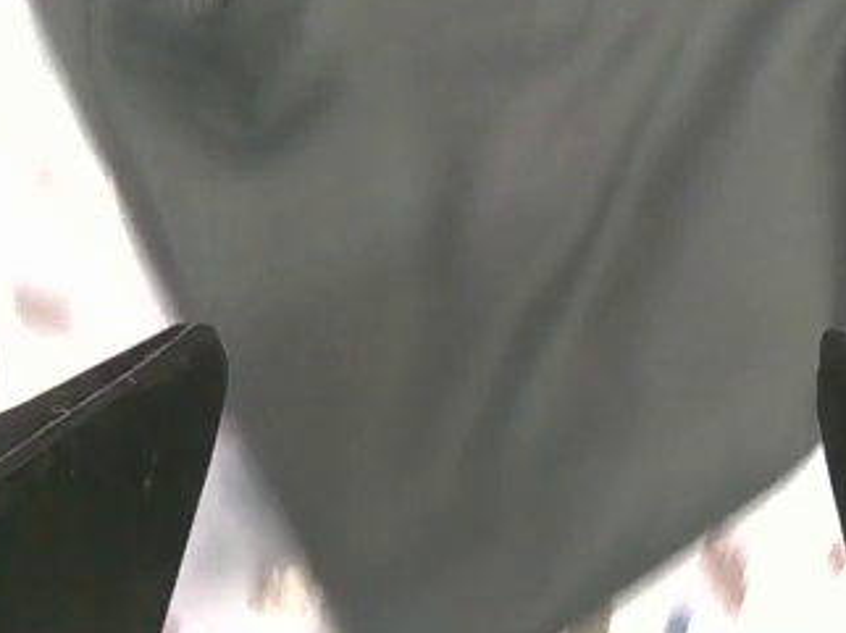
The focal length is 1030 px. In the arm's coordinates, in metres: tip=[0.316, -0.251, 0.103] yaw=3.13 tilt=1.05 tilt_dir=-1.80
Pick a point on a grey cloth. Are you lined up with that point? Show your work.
Grey cloth: pixel (513, 85)
Where the gripper would land if it went straight down: (395, 355)
Error right in the image ≈ 0.027 m
Error up in the image ≈ 0.064 m
Image right, in the arm's axes = (cos(yaw), sin(yaw)) = (cos(3.13), sin(3.13)) = (-1.000, 0.012)
Image up, in the arm's axes = (-sin(yaw), cos(yaw)) = (-0.012, -1.000)
Move = error right · image right + error up · image up = 0.027 · (-1.000, 0.012) + 0.064 · (-0.012, -1.000) = (-0.028, -0.064) m
Target = tip + move = (0.316, -0.251) + (-0.028, -0.064) = (0.288, -0.315) m
Distance to move = √((-0.028)² + (-0.064)²) = 0.070 m
Lined up (within 0.02 m)? 0.070 ≥ 0.02, so no
